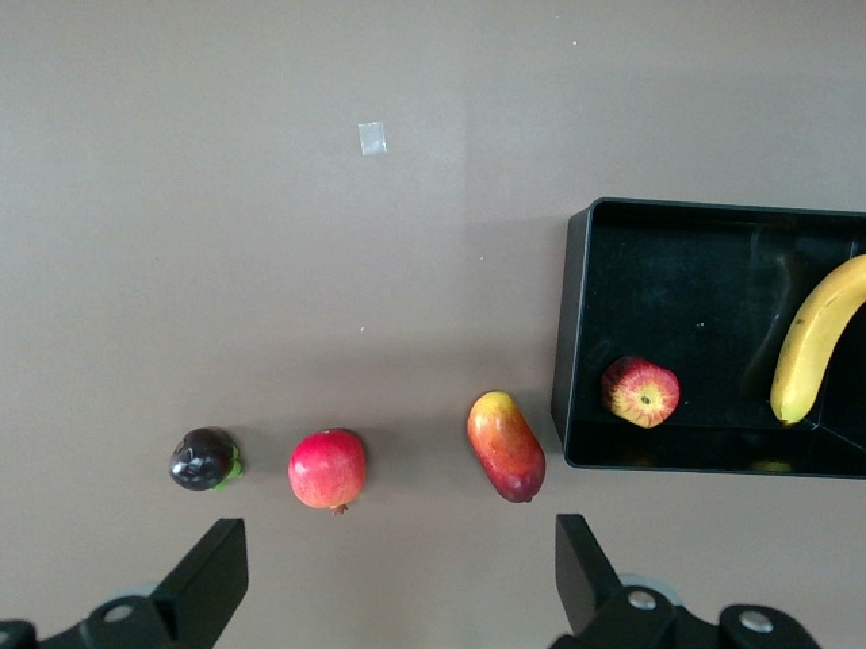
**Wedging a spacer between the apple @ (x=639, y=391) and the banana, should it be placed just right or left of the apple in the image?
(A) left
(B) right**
B

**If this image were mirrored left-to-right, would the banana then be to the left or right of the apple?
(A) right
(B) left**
B

